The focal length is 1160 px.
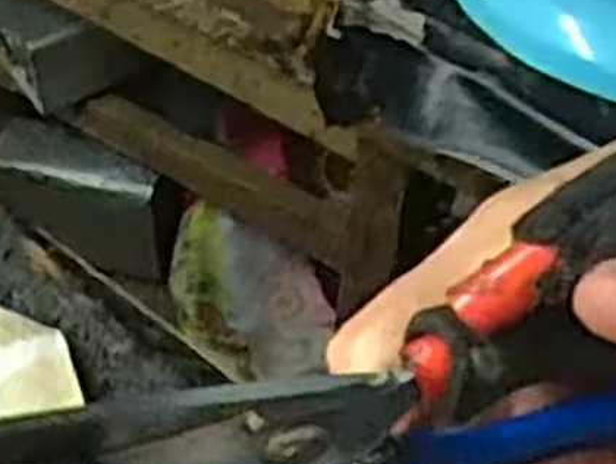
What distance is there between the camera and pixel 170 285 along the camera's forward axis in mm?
1312

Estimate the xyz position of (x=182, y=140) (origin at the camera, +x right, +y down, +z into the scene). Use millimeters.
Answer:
(-136, -100, 1256)

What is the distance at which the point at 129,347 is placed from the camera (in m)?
0.360

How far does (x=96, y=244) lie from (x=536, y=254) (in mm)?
1175

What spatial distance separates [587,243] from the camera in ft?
0.600

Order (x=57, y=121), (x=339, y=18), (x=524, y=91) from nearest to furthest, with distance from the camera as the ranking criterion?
(x=524, y=91) < (x=339, y=18) < (x=57, y=121)

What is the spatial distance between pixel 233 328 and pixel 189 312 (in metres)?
0.051

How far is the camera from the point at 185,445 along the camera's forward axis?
0.187m

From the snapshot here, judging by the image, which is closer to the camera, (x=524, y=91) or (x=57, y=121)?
(x=524, y=91)

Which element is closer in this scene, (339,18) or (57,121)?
(339,18)

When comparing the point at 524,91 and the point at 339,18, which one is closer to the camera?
the point at 524,91

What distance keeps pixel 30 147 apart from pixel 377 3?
0.769 meters

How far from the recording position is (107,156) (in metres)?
1.329

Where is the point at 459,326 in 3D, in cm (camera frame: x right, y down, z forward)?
(2.4, 1.5, 19.1)

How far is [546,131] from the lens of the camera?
2.008 feet

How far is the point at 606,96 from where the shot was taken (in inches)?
23.43

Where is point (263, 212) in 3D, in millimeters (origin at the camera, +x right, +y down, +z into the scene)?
(-47, -21, 1213)

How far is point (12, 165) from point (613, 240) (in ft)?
3.986

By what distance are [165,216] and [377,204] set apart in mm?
597

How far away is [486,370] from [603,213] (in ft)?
0.103

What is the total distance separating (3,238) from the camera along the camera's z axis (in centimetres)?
39.6

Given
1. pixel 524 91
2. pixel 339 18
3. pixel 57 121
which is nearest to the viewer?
pixel 524 91

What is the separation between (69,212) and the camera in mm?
1309
